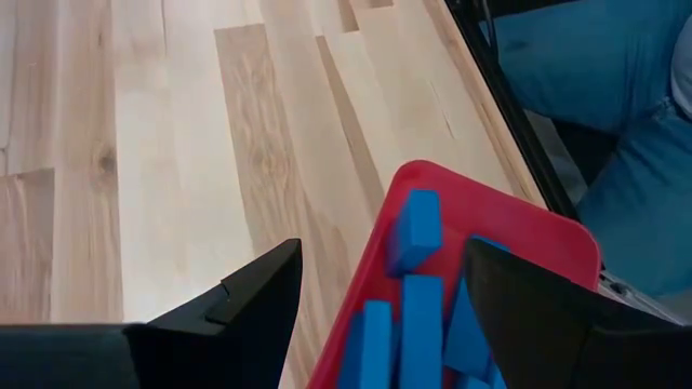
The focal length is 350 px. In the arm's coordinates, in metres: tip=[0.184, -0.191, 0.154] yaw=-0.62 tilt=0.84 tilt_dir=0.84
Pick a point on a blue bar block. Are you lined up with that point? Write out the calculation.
Blue bar block: at (375, 356)
Where the gripper would land if lowered vertically: (341, 320)
Error right in the image ≈ 0.015 m
Error up in the image ≈ -0.023 m
Image right, in the arm's axes = (cos(yaw), sin(yaw)) = (cos(-0.62), sin(-0.62)) = (0.814, -0.581)
Image up, in the arm's axes = (-sin(yaw), cos(yaw)) = (0.581, 0.814)
Move = error right × image right + error up × image up = 0.015 × (0.814, -0.581) + (-0.023) × (0.581, 0.814) = (-0.001, -0.027) m
New position = tip + move = (0.184, -0.191) + (-0.001, -0.027) = (0.183, -0.218) m
Length of the move = √((-0.001)² + (-0.027)²) = 0.027 m
Lined up (within 0.02 m)? 0.027 ≥ 0.02, so no
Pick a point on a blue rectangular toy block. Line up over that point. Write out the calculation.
Blue rectangular toy block: at (414, 242)
Where the gripper would land if lowered vertically: (341, 320)
Error right in the image ≈ 0.027 m
Error up in the image ≈ 0.024 m
Image right, in the arm's axes = (cos(yaw), sin(yaw)) = (cos(-0.62), sin(-0.62)) = (0.814, -0.581)
Image up, in the arm's axes = (-sin(yaw), cos(yaw)) = (0.581, 0.814)
Move = error right × image right + error up × image up = 0.027 × (0.814, -0.581) + 0.024 × (0.581, 0.814) = (0.036, 0.004) m
New position = tip + move = (0.184, -0.191) + (0.036, 0.004) = (0.220, -0.187) m
Length of the move = √(0.036² + 0.004²) = 0.036 m
Lined up to begin with (within 0.02 m)? 0.036 ≥ 0.02, so no
